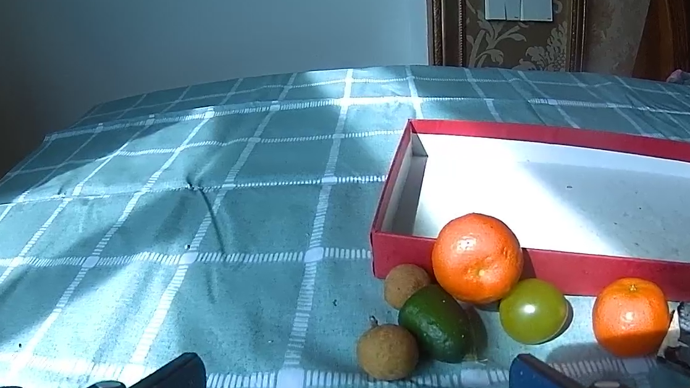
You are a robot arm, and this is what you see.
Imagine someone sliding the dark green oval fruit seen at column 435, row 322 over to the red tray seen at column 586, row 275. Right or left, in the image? right
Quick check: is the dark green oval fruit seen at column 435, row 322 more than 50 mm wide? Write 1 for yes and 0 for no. 0
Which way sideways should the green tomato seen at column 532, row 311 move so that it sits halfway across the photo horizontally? left
